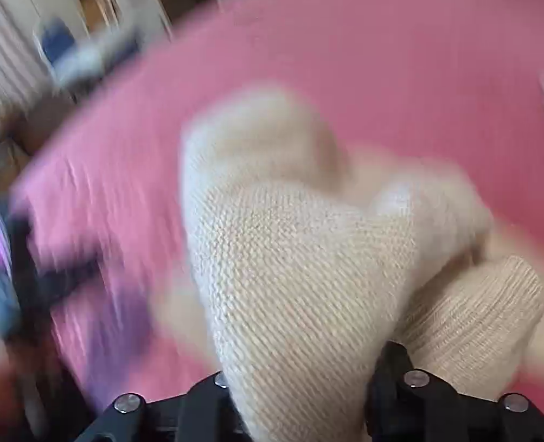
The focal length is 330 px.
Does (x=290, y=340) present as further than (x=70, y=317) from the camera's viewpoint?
No

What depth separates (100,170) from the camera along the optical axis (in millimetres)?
500

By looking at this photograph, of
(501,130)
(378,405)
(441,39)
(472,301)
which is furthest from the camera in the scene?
(441,39)

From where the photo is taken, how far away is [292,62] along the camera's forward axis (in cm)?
50.0

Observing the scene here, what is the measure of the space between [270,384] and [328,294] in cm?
2.8

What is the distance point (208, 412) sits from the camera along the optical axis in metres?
0.069

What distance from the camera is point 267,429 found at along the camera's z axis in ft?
0.240

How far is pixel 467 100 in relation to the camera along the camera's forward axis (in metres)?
0.363

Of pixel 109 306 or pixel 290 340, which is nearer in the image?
pixel 290 340

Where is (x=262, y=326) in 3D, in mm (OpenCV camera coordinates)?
(-3, 26, 82)

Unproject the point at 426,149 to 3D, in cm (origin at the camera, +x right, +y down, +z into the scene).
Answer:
(16.4, -7.8, 33.1)

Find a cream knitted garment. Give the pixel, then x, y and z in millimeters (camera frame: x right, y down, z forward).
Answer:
(299, 252), at (8, 9, 94)

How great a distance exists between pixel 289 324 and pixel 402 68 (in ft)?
1.521

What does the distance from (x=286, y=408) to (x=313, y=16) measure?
0.717 m

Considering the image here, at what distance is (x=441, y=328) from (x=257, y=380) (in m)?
0.097

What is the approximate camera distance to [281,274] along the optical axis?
0.293 feet

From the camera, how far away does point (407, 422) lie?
64mm

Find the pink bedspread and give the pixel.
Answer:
[375,40]

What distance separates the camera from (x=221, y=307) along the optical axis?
0.088 meters
